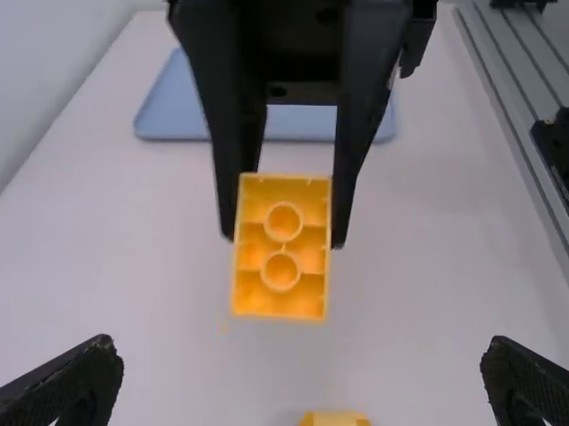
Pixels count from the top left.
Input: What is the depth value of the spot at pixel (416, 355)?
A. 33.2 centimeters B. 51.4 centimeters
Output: A
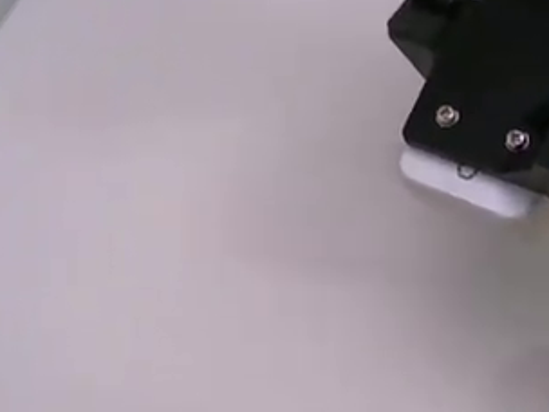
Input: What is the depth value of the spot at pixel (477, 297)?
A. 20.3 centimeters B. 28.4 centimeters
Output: B
